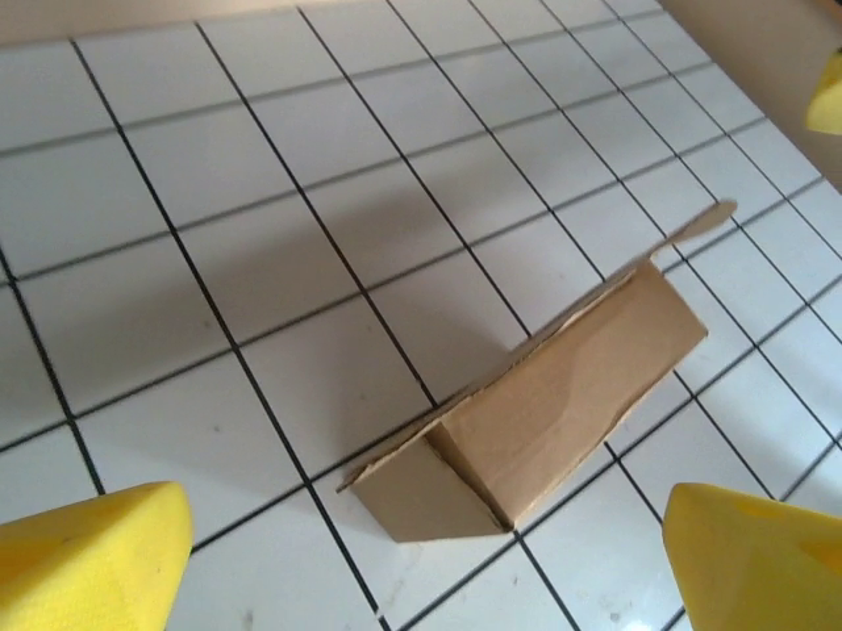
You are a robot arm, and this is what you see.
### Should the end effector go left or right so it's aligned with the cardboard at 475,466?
right

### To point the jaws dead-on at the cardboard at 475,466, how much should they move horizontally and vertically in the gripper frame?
0.7 inches to the right and 2.3 inches down

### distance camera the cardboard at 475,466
7.4 inches

